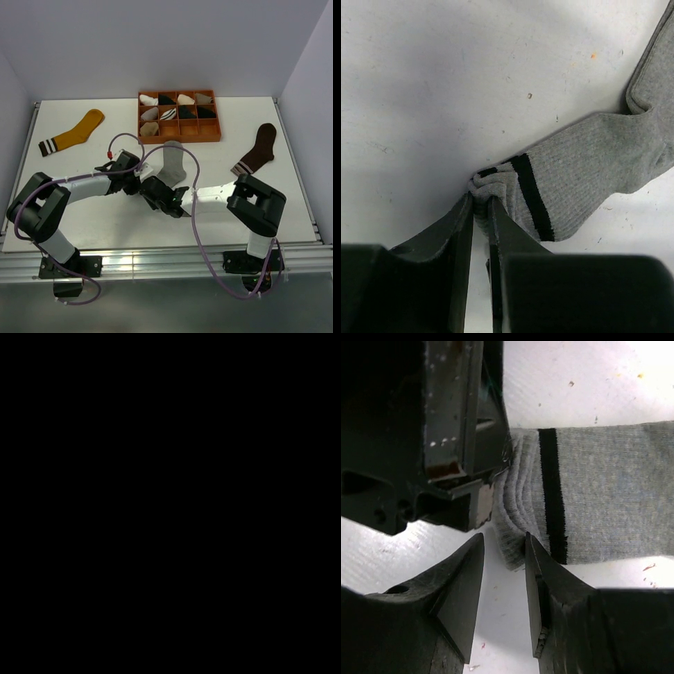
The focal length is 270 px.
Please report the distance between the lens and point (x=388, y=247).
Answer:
14.1cm
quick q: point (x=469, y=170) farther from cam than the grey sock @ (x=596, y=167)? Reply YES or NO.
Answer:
NO
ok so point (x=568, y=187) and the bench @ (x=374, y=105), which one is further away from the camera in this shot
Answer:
Point (x=568, y=187)
